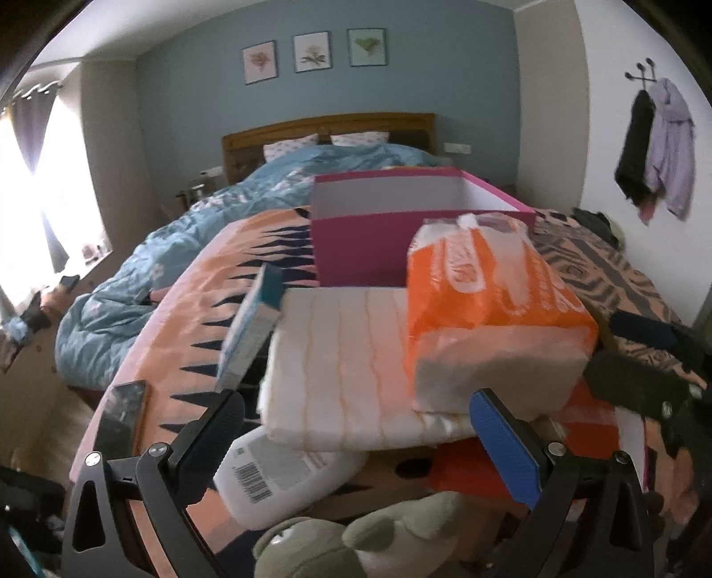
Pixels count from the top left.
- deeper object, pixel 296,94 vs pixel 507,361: pixel 296,94
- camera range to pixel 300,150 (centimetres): 165
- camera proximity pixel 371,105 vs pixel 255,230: pixel 255,230
